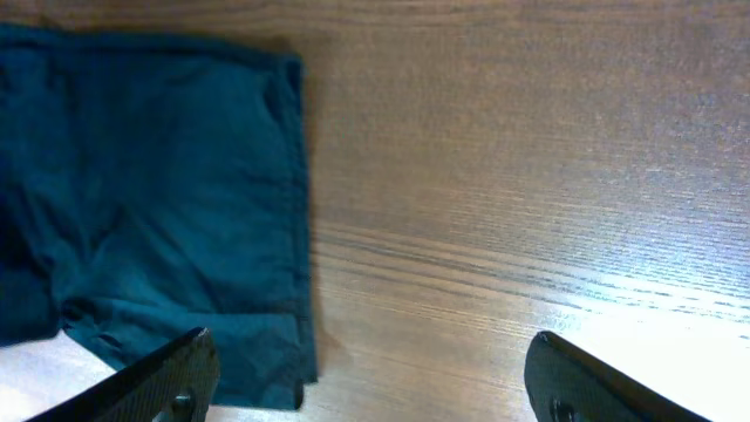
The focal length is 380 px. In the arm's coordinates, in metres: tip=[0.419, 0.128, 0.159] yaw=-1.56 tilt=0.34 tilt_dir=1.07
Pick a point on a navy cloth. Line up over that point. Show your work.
Navy cloth: at (155, 236)
Where the gripper would land: (449, 199)
Offset right in the image ≈ -0.235 m
Offset up in the image ≈ -0.043 m
Image right, in the arm's axes = (cos(yaw), sin(yaw)) = (cos(-1.56), sin(-1.56)) = (0.011, -1.000)
Image up, in the arm's axes = (-sin(yaw), cos(yaw)) = (1.000, 0.011)
Move = offset right × image right + offset up × image up = -0.235 × (0.011, -1.000) + (-0.043) × (1.000, 0.011) = (-0.046, 0.235) m
New position = tip + move = (0.419, 0.128) + (-0.046, 0.235) = (0.373, 0.363) m
Distance to move = √((-0.046)² + 0.235²) = 0.239 m
Lined up before the move (within 0.02 m)? 0.239 ≥ 0.02, so no
